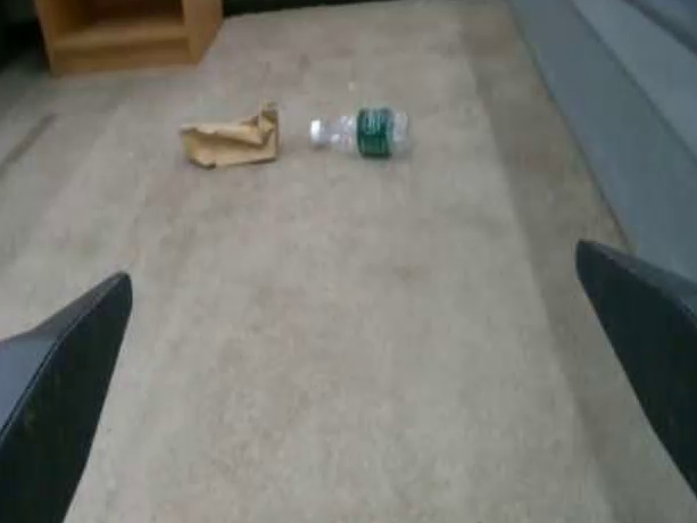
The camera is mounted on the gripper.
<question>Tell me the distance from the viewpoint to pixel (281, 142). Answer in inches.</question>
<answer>41.4</answer>
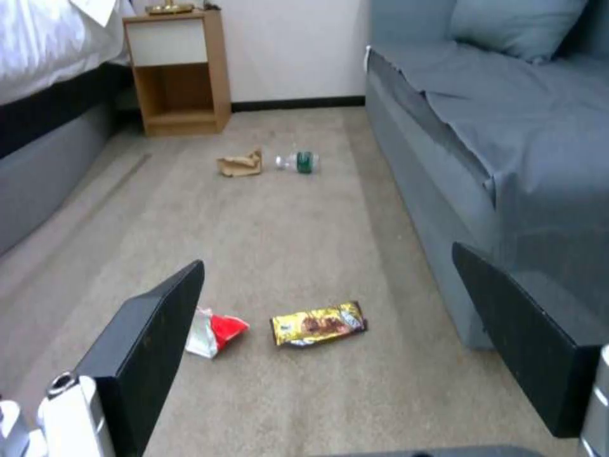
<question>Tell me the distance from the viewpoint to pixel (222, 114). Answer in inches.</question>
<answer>67.7</answer>
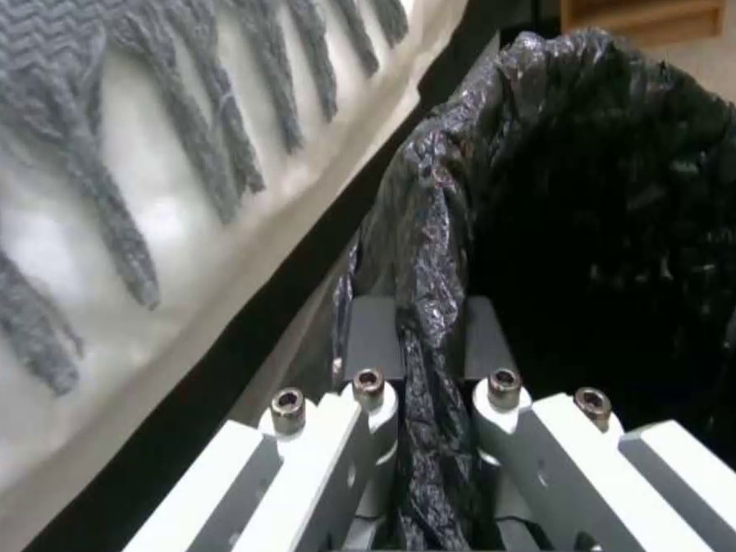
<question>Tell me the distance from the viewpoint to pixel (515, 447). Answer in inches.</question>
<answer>3.4</answer>
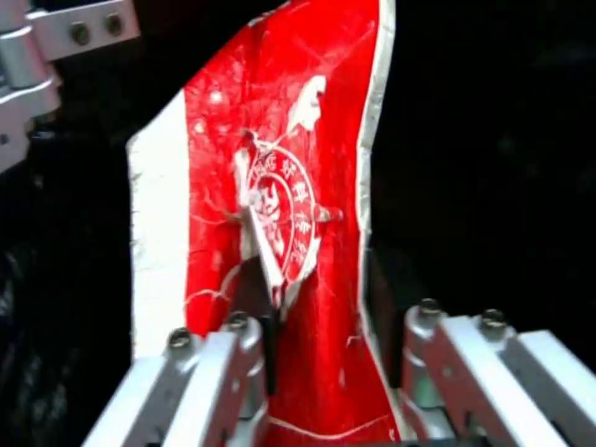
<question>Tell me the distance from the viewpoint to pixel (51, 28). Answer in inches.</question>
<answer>4.5</answer>
